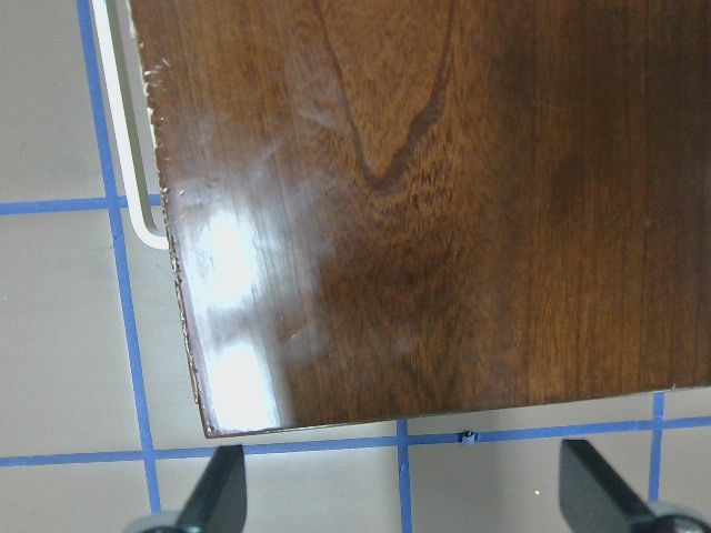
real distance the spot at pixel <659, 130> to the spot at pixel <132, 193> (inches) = 11
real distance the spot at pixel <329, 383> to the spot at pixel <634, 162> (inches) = 7
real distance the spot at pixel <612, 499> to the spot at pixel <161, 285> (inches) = 16
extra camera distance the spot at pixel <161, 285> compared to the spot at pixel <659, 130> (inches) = 9
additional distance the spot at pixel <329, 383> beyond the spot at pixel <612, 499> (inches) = 5
